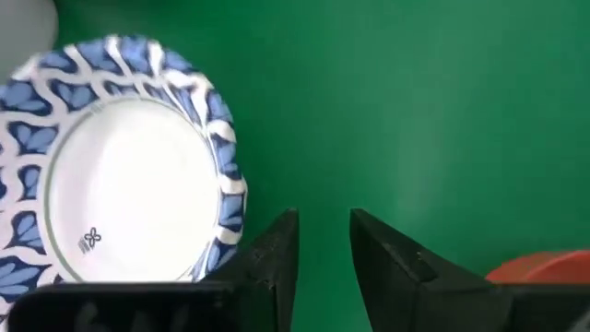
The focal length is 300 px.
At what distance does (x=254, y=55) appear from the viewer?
204 mm

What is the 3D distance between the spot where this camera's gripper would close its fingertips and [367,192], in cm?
8.4

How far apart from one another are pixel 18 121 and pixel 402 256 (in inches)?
8.75

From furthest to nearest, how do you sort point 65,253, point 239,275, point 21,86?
1. point 65,253
2. point 21,86
3. point 239,275

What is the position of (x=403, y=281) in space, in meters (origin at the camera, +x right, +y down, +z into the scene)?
(0.023, 0.024, 0.064)

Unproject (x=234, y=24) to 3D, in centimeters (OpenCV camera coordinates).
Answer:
(-4.4, -10.1, 20.8)

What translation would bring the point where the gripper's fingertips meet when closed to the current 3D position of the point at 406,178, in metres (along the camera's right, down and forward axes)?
(0.057, -0.013, 0.074)

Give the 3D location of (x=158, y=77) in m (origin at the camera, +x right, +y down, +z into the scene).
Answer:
(-0.078, -0.051, 0.166)

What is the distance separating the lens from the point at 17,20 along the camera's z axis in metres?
0.20

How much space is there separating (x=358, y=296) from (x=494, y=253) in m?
0.08

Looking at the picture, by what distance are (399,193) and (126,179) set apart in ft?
0.59

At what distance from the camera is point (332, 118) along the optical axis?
7.56 inches

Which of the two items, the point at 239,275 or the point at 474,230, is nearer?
the point at 239,275

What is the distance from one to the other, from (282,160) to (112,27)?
16.6 centimetres

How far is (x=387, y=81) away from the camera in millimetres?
189

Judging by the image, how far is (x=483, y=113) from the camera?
0.18 m

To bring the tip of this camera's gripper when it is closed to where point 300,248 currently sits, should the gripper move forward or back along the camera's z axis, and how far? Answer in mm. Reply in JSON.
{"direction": "forward", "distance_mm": 82}

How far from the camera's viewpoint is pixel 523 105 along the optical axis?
17.5cm

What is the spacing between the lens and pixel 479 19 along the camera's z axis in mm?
184

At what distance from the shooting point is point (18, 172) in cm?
18.4

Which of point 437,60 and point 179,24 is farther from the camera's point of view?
point 179,24

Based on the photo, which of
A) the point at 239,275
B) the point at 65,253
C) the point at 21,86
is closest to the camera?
the point at 239,275

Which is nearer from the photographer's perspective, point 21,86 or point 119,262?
point 21,86

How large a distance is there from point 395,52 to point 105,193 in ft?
0.71

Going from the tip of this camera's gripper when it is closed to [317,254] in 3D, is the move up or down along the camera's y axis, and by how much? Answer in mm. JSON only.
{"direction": "down", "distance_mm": 36}

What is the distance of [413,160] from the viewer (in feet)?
0.60

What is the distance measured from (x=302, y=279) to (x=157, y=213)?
0.11 meters
